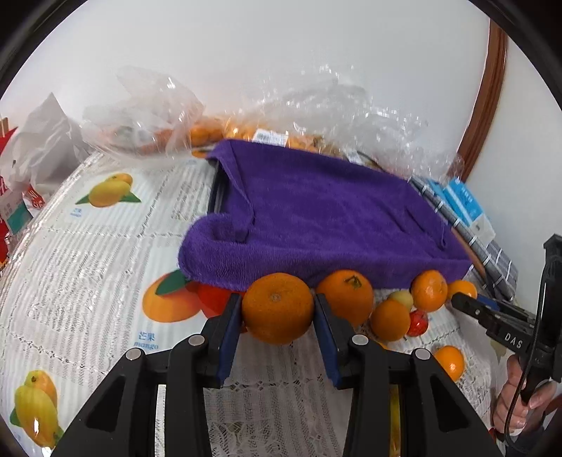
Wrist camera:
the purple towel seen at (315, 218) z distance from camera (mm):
231
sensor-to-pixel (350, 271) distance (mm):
145
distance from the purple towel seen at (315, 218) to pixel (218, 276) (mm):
133
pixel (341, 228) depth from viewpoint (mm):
229
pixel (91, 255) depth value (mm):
134
